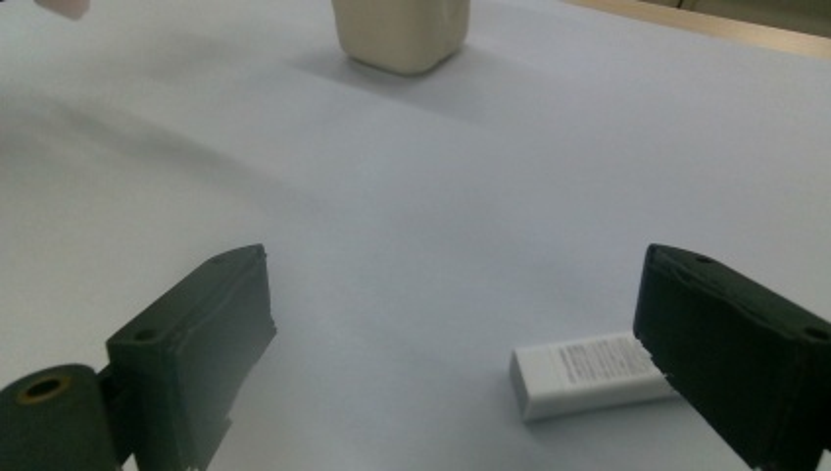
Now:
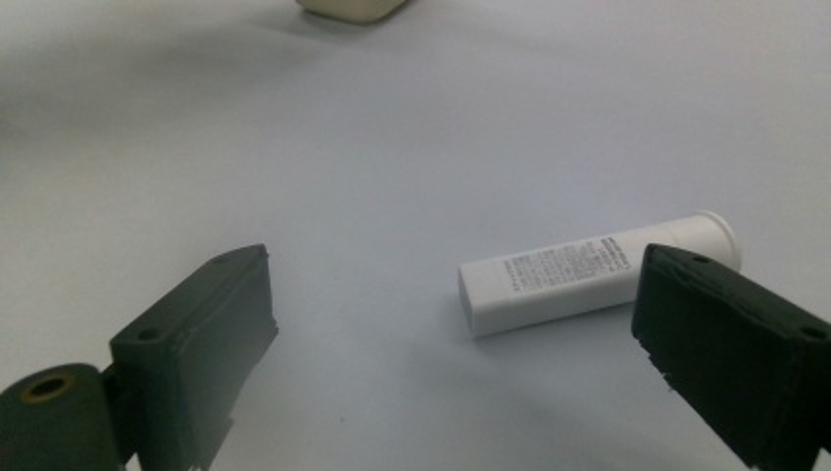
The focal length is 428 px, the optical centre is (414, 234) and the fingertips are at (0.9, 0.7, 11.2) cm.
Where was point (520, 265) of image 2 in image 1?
[575, 355]
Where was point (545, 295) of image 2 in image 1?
[601, 388]
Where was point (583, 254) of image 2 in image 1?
[636, 347]
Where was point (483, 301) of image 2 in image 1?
[539, 389]
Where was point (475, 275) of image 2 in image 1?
[531, 361]
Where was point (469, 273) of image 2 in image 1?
[524, 358]
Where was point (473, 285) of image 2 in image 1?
[529, 371]
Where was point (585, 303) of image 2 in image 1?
[638, 394]
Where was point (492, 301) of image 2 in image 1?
[549, 390]
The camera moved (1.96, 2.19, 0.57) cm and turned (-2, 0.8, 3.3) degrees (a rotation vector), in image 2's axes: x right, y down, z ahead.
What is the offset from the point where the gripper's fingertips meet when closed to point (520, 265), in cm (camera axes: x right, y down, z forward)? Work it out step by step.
Same point in image 1: (575, 355)
Lens distortion: small
Corrected for the turn = (575, 355) rotated by (2, -0.8, -3.3) degrees = (573, 329)
Shift in y = 329 - 265 = 64 px
Pixels from centre = 329 - 234 = 95 px
Depth = (focal length * move down - pixels from centre * move ahead) / shift = (428 * 2.19 - 95 * 0.57) / 64 = (937.32 - 54.15) / 64 = 883.17 / 64 = 13.8 cm
Right of the camera = (x - centre x) * depth / focal length = (520 - 414) * 13.8 / 428 = 3.4 cm
Down from the camera = (y - centre y) * depth / focal length = (265 - 234) * 13.8 / 428 = 1.0 cm
From the fingertips = (right, down, depth) - fingertips = (3.4, 1.0, 13.8) - (0.9, 0.7, 11.2) = (2.5, 0.3, 2.6) cm
Between the fingers? no
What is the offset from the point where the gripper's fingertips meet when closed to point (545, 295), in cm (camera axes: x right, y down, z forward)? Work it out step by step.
Same point in image 1: (601, 388)
Lens distortion: small
Corrected for the turn = (601, 388) rotated by (2, -0.8, -3.3) degrees = (600, 360)
Shift in y = 360 - 295 = 65 px
Pixels from centre = 360 - 234 = 126 px
Depth = (focal length * move down - pixels from centre * move ahead) / shift = (428 * 2.19 - 126 * 0.57) / 65 = (937.32 - 71.82) / 65 = 865.5 / 65 = 13.3 cm
Right of the camera = (x - centre x) * depth / focal length = (545 - 414) * 13.3 / 428 = 4.1 cm
Down from the camera = (y - centre y) * depth / focal length = (295 - 234) * 13.3 / 428 = 1.9 cm
From the fingertips = (right, down, depth) - fingertips = (4.1, 1.9, 13.3) - (0.9, 0.7, 11.2) = (3.2, 1.2, 2.1) cm
Between the fingers? no
